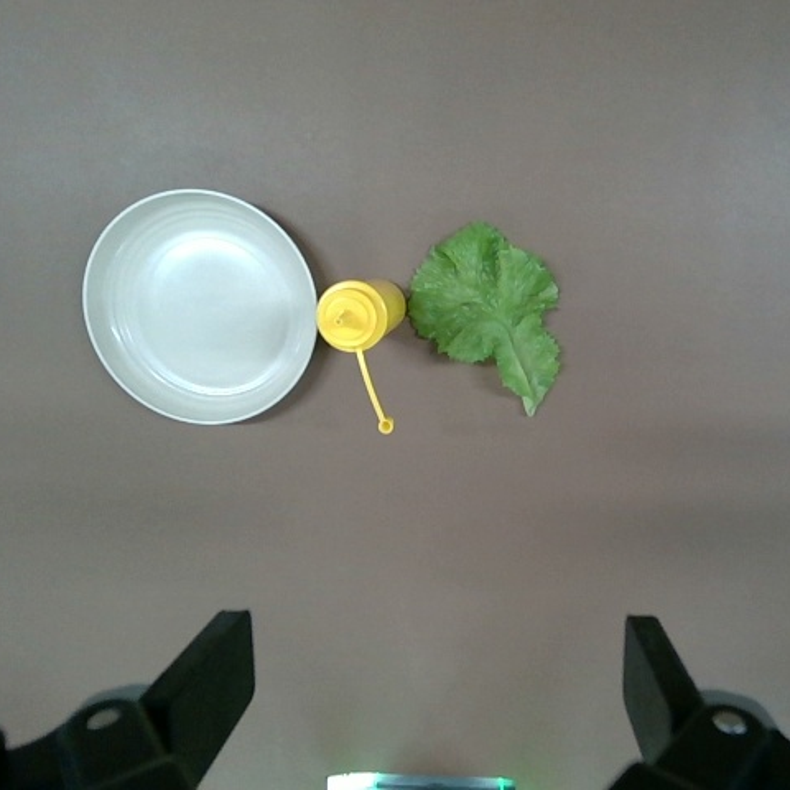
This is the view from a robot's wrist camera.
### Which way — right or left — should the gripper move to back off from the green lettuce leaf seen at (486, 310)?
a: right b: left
b

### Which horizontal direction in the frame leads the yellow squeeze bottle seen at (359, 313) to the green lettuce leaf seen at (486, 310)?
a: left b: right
b

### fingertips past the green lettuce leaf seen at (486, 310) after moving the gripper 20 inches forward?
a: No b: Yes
b

